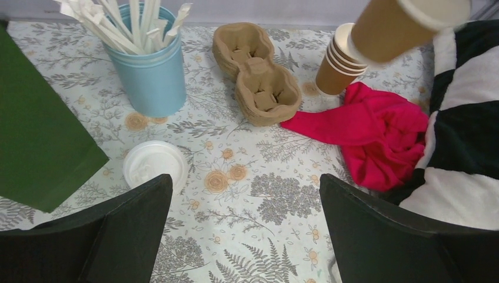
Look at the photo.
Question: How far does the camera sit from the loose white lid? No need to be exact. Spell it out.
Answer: forty centimetres

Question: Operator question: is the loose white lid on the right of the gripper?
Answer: no

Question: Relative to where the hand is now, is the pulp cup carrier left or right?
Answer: right

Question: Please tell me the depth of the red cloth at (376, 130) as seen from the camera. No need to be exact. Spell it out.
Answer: forty-eight centimetres

